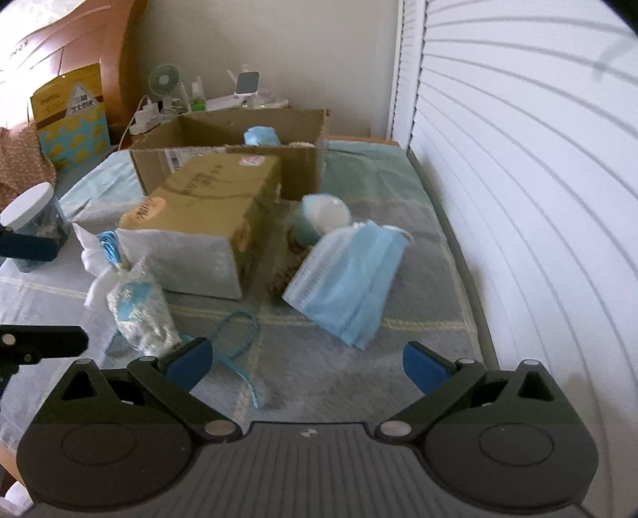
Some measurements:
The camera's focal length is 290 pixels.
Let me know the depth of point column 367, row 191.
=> approx. 317 mm
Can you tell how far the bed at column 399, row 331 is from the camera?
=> approx. 192 mm
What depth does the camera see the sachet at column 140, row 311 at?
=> approx. 170 mm
